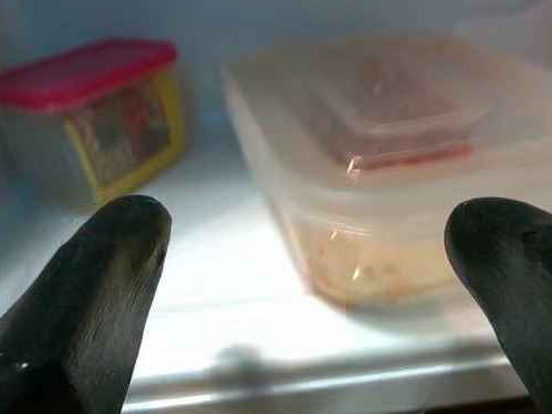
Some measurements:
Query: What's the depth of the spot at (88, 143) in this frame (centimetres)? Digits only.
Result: 21.3
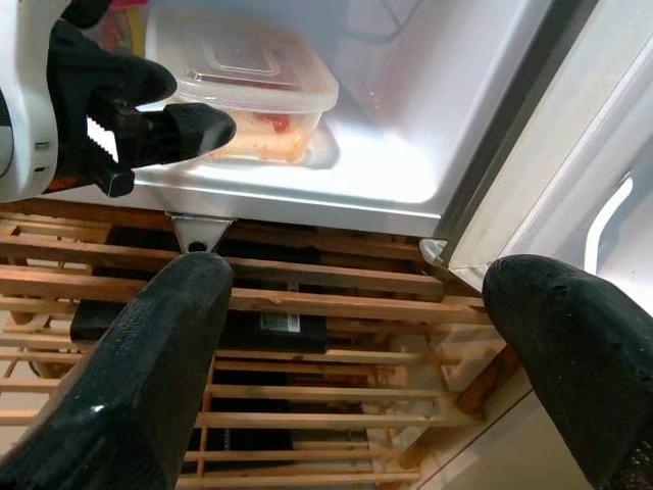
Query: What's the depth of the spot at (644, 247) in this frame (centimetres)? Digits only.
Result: 20.6
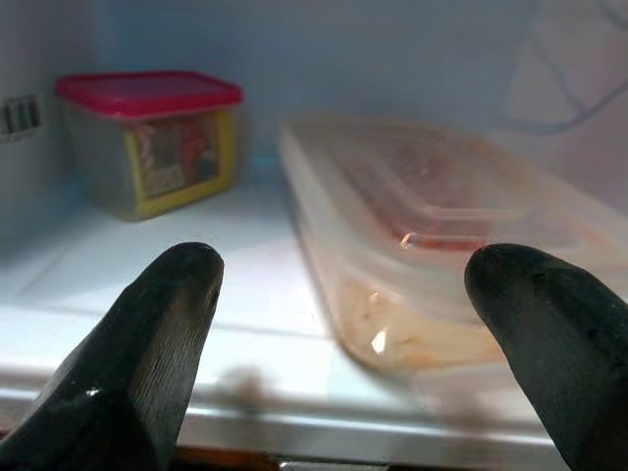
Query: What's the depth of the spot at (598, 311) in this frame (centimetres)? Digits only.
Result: 6.4
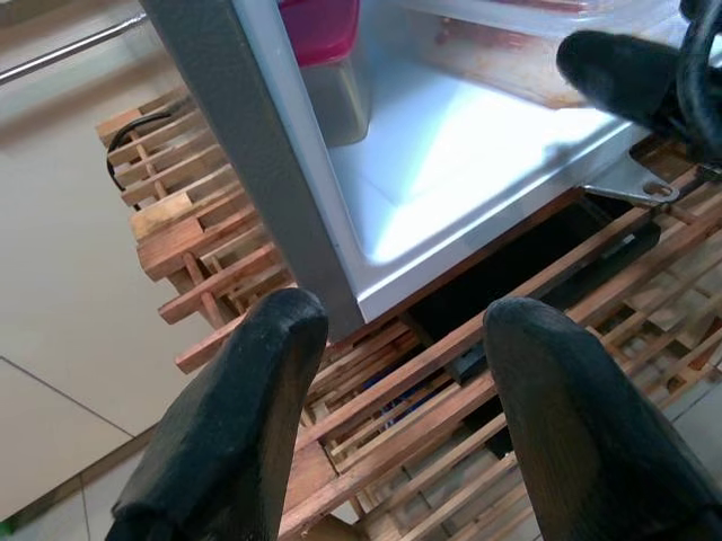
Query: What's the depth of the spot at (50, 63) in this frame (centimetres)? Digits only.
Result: 45.1
